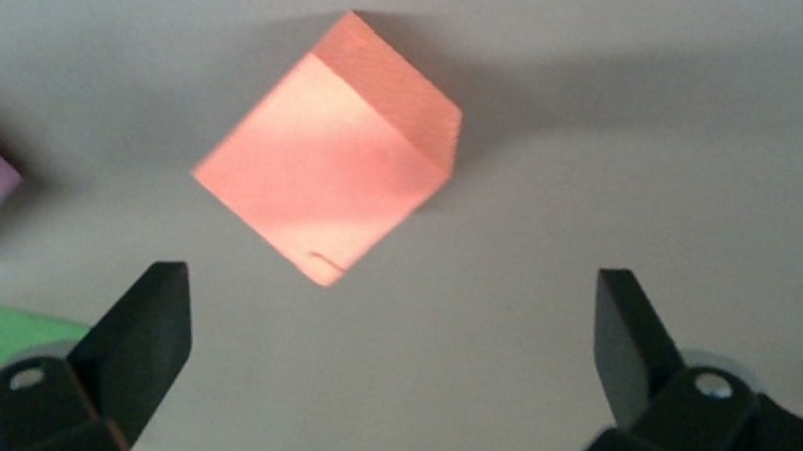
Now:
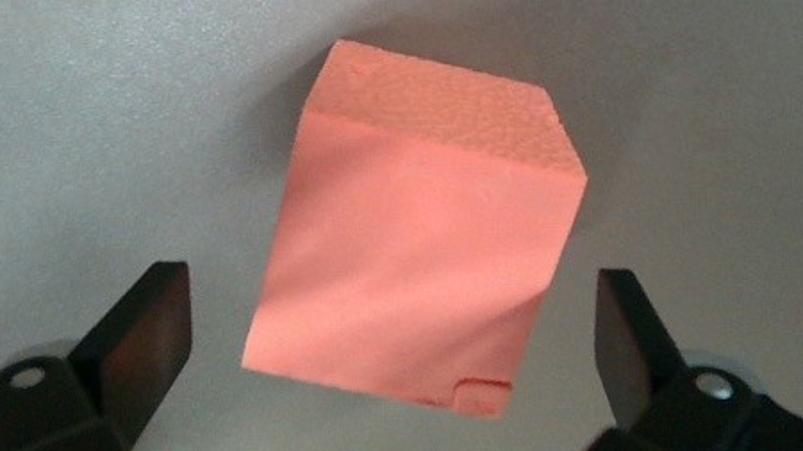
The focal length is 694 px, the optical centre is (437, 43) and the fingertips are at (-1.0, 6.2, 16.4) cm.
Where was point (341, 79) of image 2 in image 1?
[340, 41]
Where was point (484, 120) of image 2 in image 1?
[411, 112]
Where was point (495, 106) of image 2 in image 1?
[423, 107]
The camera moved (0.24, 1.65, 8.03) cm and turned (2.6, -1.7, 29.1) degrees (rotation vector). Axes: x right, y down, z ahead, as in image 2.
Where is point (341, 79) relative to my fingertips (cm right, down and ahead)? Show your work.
Match in image 1: (340, 41)
Lens distortion: small
Corrected for the turn = (340, 41) rotated by (-2.6, 1.7, -29.1) degrees = (379, 113)
Disparity in x = 379 - 341 = 38 px
Pixels from centre = 379 - 437 = -58 px
Depth = (focal length × move right - pixels from centre × move ahead) / disparity = (694 × 0.24 - (-58) × 8.03) / 38 = (166.56 - (-465.74)) / 38 = 632.3 / 38 = 16.6 cm
Right of the camera = (x - centre x) × depth / focal length = (341 - 437) × 16.6 / 694 = -2.3 cm
Down from the camera = (y - centre y) × depth / focal length = (79 - 43) × 16.6 / 694 = 0.9 cm
From the fingertips = (right, down, depth) - fingertips = (-2.3, 0.9, 16.6) - (-1.0, 6.2, 16.4) = (-1.3, -5.3, 0.2) cm
Would closing now pinch that exact spot? no
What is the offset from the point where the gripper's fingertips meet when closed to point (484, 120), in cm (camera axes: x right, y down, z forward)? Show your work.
Match in image 1: (411, 112)
Lens distortion: small, but the shift is too small to rely on once the turn is undone
Estimated depth ≈ 15.9 cm
Right of the camera = (x - centre x) × depth / focal length = (484 - 437) × 15.9 / 694 = 1.1 cm
Down from the camera = (y - centre y) × depth / focal length = (120 - 43) × 15.9 / 694 = 1.8 cm
From the fingertips = (right, down, depth) - fingertips = (1.1, 1.8, 15.9) - (-1.0, 6.2, 16.4) = (2.1, -4.4, -0.5) cm
Would closing now pinch that exact spot? no
